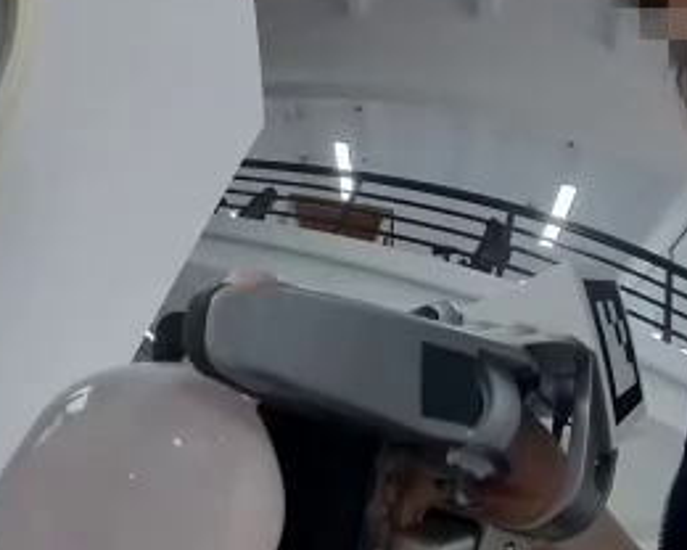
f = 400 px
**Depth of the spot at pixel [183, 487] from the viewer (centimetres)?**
About 6.8 cm from the camera.

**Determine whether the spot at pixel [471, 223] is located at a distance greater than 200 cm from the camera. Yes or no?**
Yes.

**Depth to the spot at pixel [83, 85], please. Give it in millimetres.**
I'd estimate 605 mm.

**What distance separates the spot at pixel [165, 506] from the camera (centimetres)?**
It's about 6.5 cm away.

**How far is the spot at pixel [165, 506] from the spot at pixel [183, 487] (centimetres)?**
Looks like 0.6 cm.

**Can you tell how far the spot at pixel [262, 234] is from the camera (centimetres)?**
Maybe 357.7 cm.

